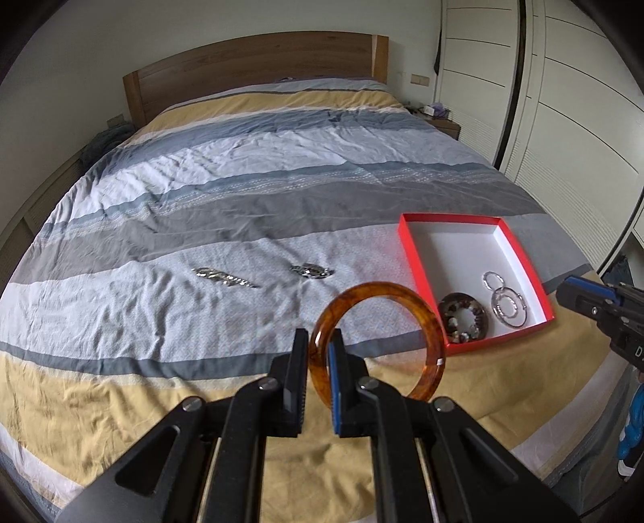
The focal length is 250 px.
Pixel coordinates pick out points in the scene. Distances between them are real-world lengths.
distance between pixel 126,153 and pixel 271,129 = 30.7 inches
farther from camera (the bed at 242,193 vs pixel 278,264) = the bed at 242,193
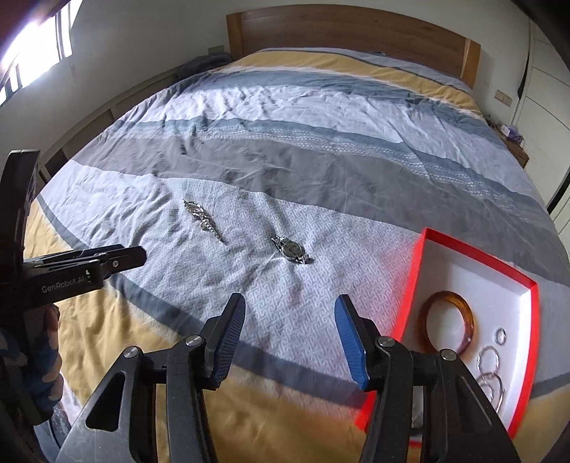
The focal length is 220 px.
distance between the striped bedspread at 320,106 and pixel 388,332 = 22.3 inches
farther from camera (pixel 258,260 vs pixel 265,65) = pixel 265,65
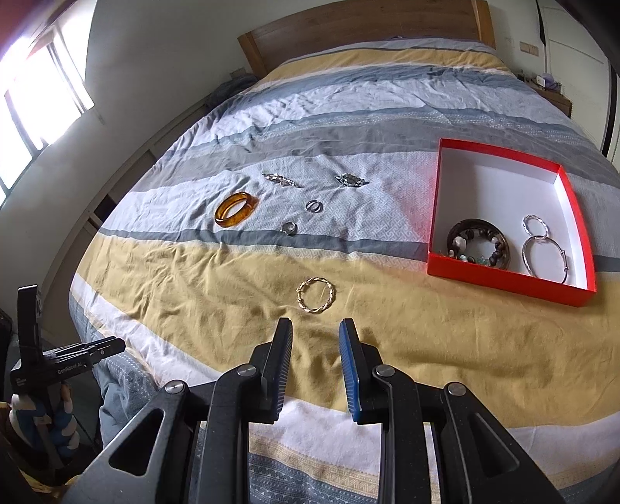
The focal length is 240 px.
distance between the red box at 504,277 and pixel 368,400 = 7.2 inches
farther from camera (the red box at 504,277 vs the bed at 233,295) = the bed
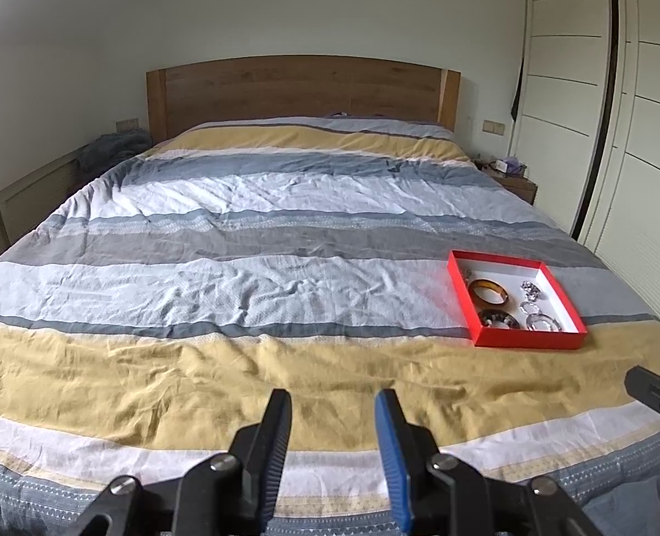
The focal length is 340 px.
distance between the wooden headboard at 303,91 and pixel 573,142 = 60.6 inches
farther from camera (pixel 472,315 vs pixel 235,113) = pixel 235,113
